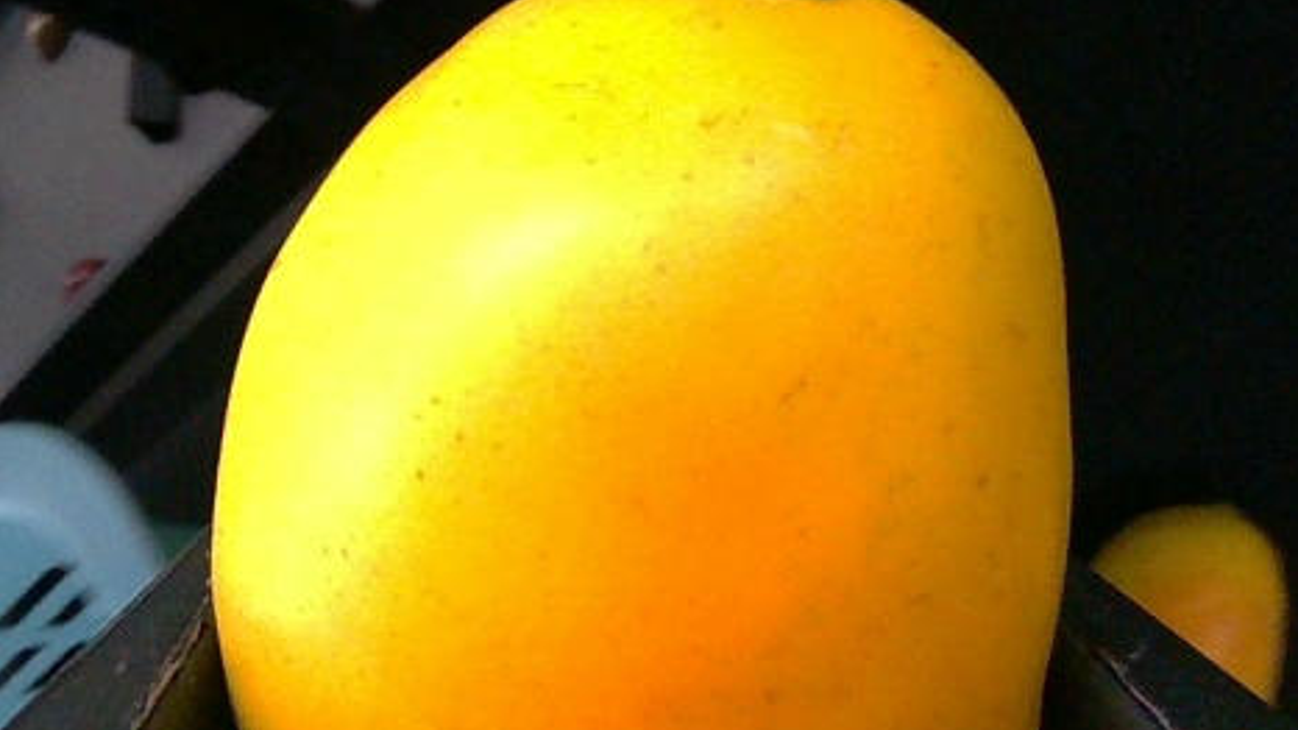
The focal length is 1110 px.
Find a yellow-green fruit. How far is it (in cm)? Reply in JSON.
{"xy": [647, 483], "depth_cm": 6.2}
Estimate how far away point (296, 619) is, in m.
0.07
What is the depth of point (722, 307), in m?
0.06
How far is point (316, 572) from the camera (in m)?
0.07
